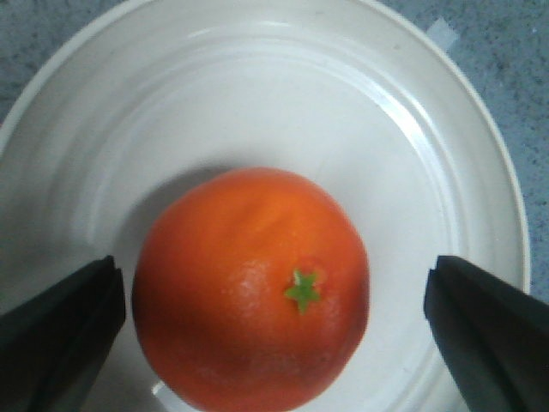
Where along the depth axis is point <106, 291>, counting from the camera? Estimated at 9.2 centimeters.
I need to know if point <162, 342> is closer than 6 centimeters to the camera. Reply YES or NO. NO
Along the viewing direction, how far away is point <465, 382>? 8.4 centimeters, roughly.
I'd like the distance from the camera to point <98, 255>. The camera is 14.4 centimeters from point <98, 255>.
